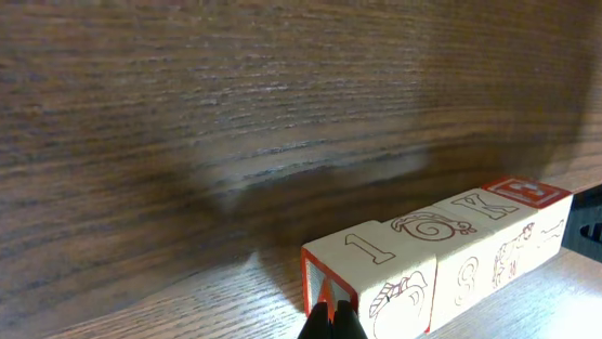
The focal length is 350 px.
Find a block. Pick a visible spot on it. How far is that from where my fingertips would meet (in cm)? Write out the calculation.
Where the fingertips would meet: at (331, 320), depth ≈ 9.5 cm
Block: at (367, 264), depth ≈ 10.0 cm
Forward = object depth - fingertip depth = 10.0 - 9.5 = 0.5 cm
Right of the fingertips ≈ 1.0 cm
Down from the fingertips ≈ -1.4 cm
Straight-line distance = sqrt(forward^2 + right^2 + down^2) = sqrt(0.5^2 + 1.0^2 + (-1.4)^2) = 1.8 cm
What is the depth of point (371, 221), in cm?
12.5
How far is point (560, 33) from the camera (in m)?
0.161
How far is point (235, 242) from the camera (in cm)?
9.8
